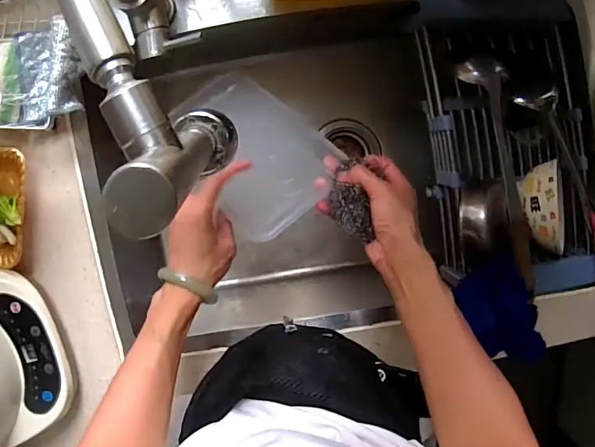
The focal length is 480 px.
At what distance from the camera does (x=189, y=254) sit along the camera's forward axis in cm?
46.4

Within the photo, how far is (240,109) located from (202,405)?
1.144 feet

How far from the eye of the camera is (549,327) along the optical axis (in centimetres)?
57.9

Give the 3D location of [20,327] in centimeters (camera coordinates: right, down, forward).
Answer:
(-33.0, 11.7, 49.7)

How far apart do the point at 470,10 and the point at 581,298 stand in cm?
40.7

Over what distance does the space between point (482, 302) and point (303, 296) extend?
1.046 ft

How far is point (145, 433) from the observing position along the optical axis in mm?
375

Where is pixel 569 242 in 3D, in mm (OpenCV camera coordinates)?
(390, 14, 611)

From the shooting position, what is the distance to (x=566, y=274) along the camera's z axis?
570mm

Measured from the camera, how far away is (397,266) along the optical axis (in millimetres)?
445

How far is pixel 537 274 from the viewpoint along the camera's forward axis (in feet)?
1.874

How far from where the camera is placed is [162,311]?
0.446m

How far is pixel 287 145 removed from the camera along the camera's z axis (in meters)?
0.553

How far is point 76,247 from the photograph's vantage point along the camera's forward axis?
539 mm

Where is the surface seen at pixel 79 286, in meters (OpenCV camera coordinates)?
(-0.266, 0.072, 0.543)
